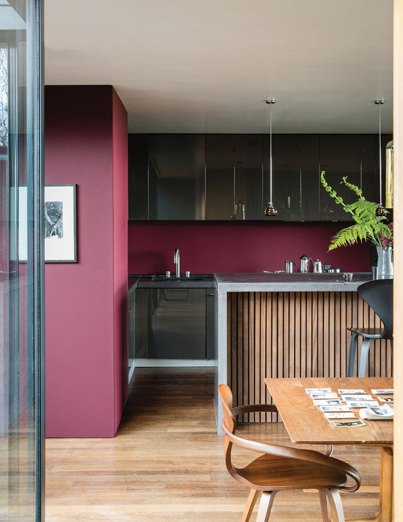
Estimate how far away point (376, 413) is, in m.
2.064
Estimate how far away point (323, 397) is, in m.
2.318
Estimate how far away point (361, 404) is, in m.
2.201
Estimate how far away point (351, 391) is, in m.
2.381
